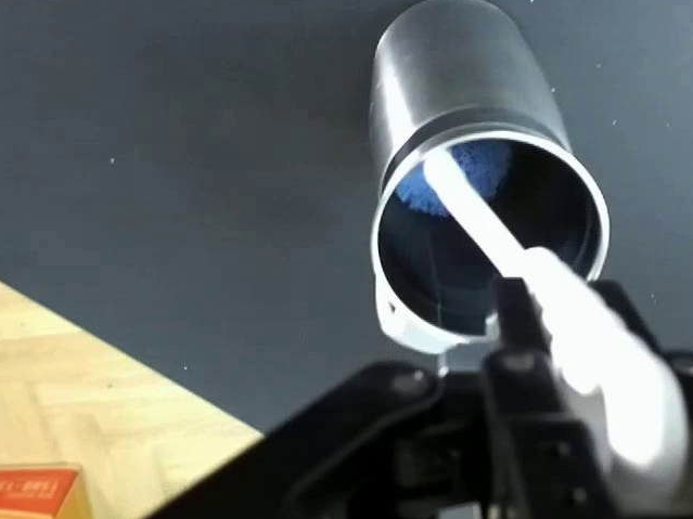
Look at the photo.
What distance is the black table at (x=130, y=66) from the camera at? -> About 49.6 cm
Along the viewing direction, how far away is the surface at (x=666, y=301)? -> About 55.5 cm
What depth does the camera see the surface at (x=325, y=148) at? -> About 51.4 cm
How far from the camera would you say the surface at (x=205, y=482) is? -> About 10.0 cm
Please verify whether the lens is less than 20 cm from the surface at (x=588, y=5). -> No
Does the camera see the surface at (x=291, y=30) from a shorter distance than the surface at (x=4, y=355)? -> Yes
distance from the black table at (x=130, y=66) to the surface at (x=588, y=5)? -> About 27.9 cm
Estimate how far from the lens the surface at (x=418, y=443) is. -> About 11.6 cm
